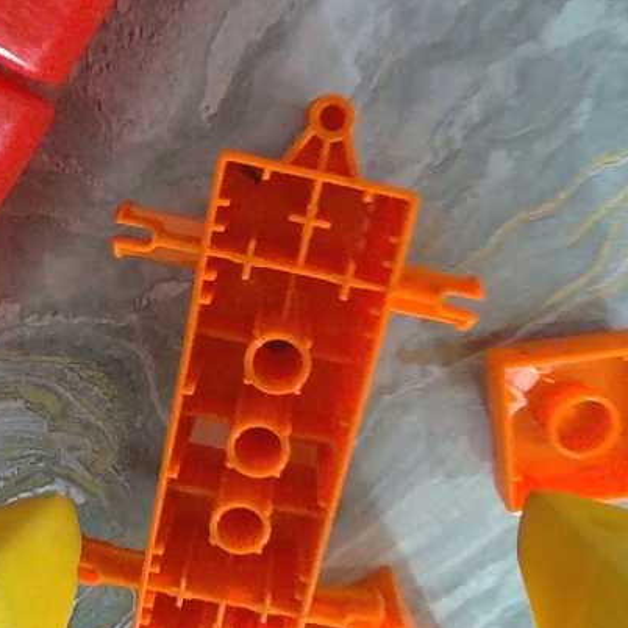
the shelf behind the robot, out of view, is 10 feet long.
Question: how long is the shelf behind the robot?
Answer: 10 feet

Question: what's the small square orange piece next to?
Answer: it's next to the long orange piece with the clips sticking out of its sides.

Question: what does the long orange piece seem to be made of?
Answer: it looks like it's made of hard plastic.

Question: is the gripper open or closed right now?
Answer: it's open

Question: How far ahead along the tool axis is the small square orange lego at (585,424) from the TCP in cm? Answer in JSON.
Answer: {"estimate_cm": 2.7}

